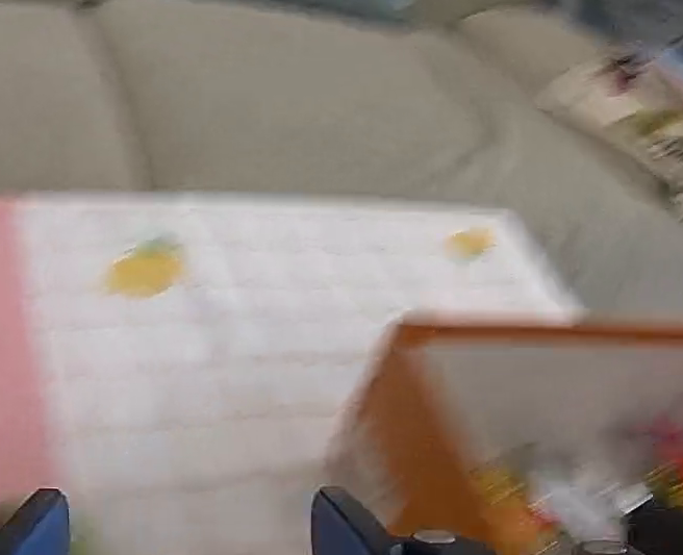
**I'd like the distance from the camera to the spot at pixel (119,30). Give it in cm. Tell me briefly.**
About 92.9 cm from the camera.

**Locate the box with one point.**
(405,458)

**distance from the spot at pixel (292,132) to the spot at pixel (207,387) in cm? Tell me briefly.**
I get 40.3 cm.

